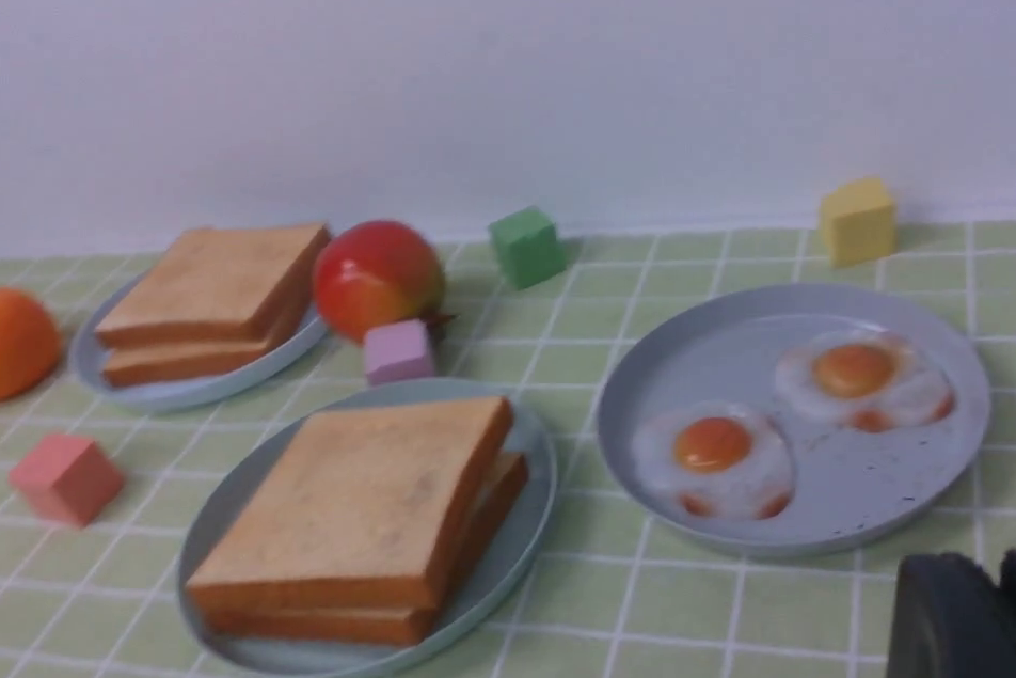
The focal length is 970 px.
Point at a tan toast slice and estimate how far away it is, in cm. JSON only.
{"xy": [338, 541], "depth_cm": 41.5}
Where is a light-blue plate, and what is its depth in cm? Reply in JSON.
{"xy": [296, 664], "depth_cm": 42.7}
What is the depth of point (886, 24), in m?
0.534
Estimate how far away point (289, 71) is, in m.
0.650
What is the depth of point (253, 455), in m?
0.523
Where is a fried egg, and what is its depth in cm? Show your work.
Location: (713, 456)
Edges: (634, 460), (791, 460)
Span in the image = 791 - 634 = 157 px
Real span ≈ 7.6 cm
Distance from the camera = focal length · real span / span in the image = 970 · 7.6 / 157 = 47.0 cm
